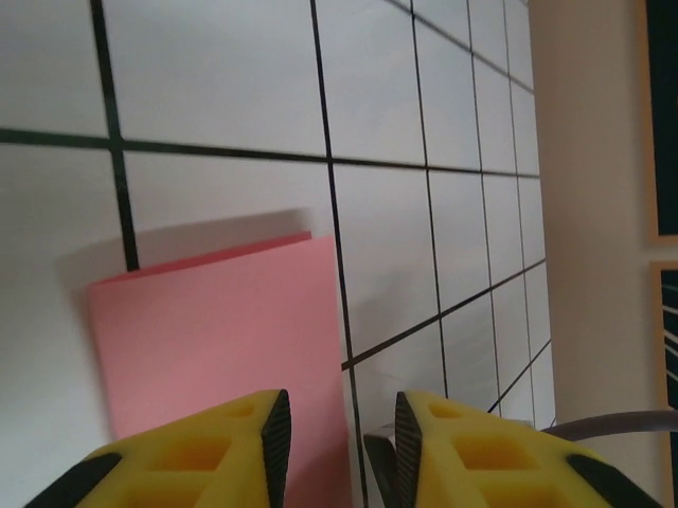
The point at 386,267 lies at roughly 0.237 m from the camera.
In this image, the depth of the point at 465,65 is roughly 0.338 m.
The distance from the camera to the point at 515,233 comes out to 0.421 m.
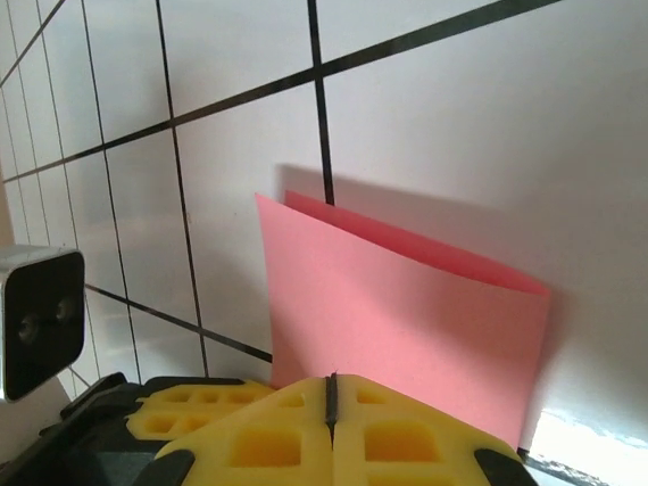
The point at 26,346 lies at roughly 0.140 m from the camera.
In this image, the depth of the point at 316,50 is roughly 0.131 m.
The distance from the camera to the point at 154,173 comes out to 0.229 m.
